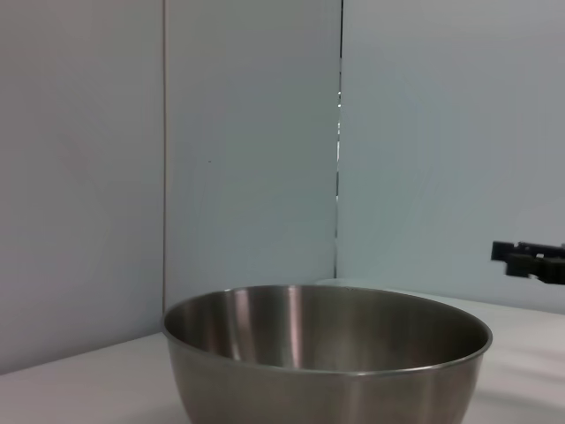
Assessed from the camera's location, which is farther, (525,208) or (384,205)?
(384,205)

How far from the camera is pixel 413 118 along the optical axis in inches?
34.30

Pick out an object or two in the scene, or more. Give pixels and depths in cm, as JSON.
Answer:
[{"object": "steel bowl", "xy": [326, 358], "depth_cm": 43.3}, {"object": "table", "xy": [79, 389], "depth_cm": 46.4}]

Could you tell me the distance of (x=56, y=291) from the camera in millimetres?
540

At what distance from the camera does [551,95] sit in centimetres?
76.3

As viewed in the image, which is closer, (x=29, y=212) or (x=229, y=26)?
(x=29, y=212)

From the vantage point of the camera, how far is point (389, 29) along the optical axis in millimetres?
887

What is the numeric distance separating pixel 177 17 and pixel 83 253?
298mm

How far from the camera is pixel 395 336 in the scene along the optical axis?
1.374ft

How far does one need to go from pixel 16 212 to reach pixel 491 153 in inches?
25.41

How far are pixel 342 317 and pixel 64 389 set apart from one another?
0.245m

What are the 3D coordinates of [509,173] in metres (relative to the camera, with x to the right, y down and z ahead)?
(0.342, -0.060, 0.796)

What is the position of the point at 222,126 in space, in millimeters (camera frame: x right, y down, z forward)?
(-72, -116, 711)

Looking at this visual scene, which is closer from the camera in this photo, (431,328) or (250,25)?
(431,328)

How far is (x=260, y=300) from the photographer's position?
1.427 ft

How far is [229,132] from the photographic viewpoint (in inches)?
28.48

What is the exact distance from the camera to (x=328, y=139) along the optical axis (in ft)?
3.005

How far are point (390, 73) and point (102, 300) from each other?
22.95 inches
